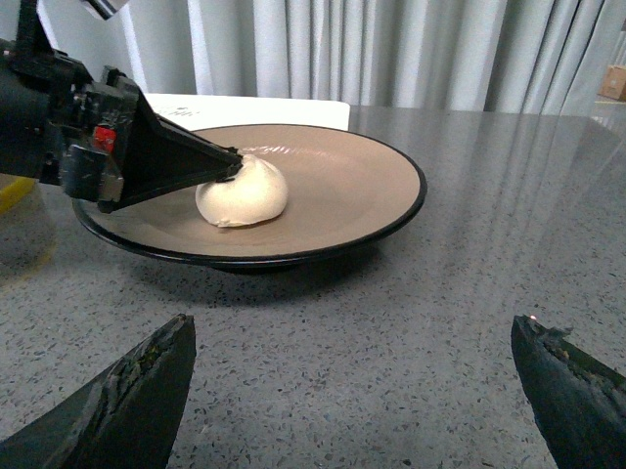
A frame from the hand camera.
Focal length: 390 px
Which direction and how far sideways to align the fingertips with the plate at (357, 188)?
right by 2.3 cm
